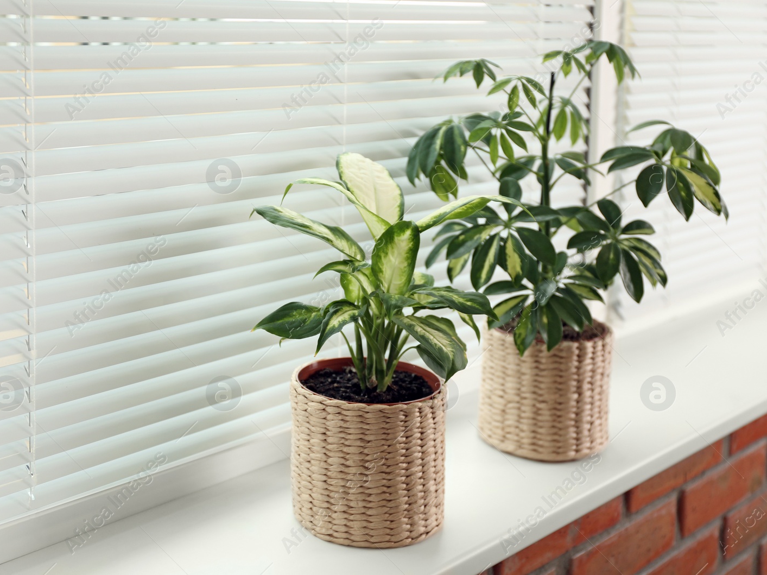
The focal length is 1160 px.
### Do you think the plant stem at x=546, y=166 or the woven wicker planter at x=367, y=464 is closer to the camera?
The woven wicker planter.

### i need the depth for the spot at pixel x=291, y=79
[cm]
120.6 cm.

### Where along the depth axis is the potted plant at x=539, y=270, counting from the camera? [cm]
128.3 cm.

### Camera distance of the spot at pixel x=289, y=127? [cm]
121.6 cm.

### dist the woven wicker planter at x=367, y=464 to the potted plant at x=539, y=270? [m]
0.327 m.

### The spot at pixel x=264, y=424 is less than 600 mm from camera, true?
No.

